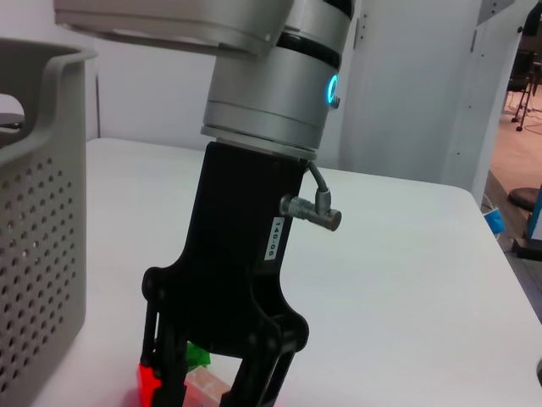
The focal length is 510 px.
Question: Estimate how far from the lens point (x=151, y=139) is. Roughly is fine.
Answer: 0.83 metres.

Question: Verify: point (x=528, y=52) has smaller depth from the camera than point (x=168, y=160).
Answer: No.

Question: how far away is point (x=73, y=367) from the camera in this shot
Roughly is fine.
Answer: 0.33 metres.

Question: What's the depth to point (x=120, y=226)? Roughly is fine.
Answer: 0.53 metres.

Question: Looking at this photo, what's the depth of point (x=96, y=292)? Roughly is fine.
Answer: 0.42 metres.

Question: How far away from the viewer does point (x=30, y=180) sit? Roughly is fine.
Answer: 0.26 metres.

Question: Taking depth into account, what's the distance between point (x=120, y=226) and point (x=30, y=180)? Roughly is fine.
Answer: 0.27 metres.

